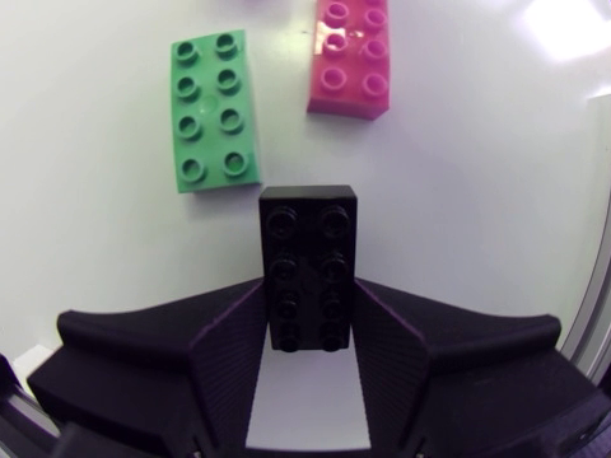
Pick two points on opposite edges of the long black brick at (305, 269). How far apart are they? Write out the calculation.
Physical size: about 3.1 cm
Edge pixels: (264, 269), (354, 269)
Size in pixels = 354 - 264 = 90 px
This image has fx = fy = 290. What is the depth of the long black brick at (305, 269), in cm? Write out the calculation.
Depth = focal length * physical size / size in pixels = 290 * 3.1 / 90 = 10.0 cm
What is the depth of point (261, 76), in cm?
11.8
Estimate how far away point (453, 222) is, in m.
0.129
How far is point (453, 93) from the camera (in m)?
0.125
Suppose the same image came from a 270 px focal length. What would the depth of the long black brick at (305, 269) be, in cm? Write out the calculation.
Depth = focal length * physical size / size in pixels = 270 * 3.1 / 90 = 9.3 cm
